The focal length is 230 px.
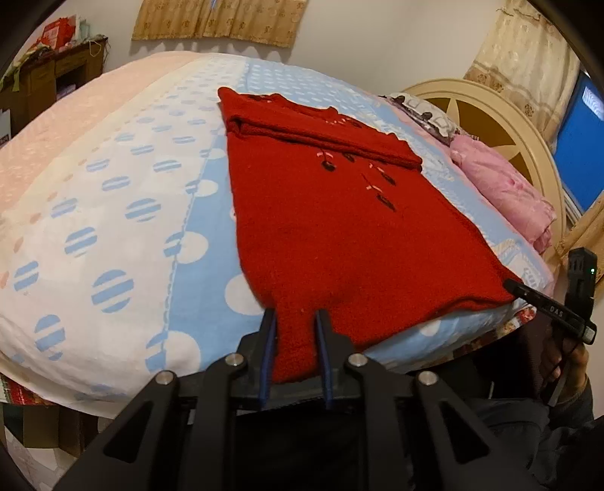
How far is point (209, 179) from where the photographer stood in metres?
0.197

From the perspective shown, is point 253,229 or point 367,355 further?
point 253,229

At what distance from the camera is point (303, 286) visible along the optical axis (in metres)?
0.131

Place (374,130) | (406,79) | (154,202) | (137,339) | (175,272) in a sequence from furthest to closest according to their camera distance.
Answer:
(406,79) → (374,130) → (154,202) → (175,272) → (137,339)

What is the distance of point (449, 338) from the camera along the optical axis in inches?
6.31

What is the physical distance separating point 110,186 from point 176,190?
0.070 m

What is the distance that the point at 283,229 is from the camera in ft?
0.534

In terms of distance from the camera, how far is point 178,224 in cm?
15.1

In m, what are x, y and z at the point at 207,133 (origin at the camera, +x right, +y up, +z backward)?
(-0.117, 0.166, -0.262)

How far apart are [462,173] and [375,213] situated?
760 millimetres

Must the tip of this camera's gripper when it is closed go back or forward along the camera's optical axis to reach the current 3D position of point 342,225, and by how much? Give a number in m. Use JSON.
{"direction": "forward", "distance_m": 0.053}

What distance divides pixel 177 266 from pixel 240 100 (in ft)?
1.031

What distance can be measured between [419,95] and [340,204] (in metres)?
1.878

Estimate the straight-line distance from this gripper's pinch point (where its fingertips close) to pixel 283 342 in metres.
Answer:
0.026

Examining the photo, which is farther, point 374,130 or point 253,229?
point 374,130

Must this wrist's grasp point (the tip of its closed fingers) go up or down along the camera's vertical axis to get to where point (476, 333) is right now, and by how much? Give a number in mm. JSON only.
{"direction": "down", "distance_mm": 50}

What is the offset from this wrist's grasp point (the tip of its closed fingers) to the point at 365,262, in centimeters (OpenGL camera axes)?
(5.1, 3.1, -2.9)

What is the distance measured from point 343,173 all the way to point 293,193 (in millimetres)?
98

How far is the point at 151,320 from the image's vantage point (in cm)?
10.3

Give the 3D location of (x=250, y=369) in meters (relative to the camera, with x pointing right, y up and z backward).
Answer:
(-0.016, -0.039, -0.074)

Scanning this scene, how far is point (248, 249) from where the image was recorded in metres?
0.145

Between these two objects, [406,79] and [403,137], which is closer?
[403,137]

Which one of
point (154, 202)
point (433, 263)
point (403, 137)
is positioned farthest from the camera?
point (403, 137)

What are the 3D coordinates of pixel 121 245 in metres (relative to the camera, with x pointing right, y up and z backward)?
(-0.117, 0.008, -0.124)

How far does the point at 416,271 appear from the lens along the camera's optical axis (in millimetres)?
170

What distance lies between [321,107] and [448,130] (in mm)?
887

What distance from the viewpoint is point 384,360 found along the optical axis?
5.27 inches
